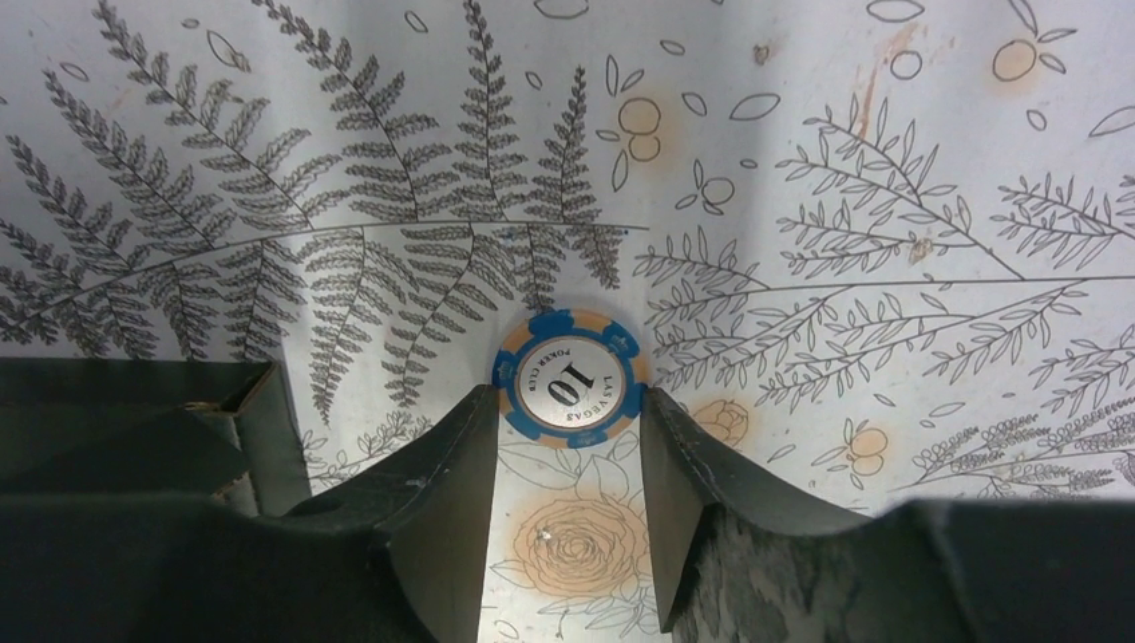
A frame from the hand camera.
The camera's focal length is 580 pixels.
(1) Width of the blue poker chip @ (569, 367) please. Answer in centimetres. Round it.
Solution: 4 centimetres
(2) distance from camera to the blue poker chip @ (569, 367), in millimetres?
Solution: 147 millimetres
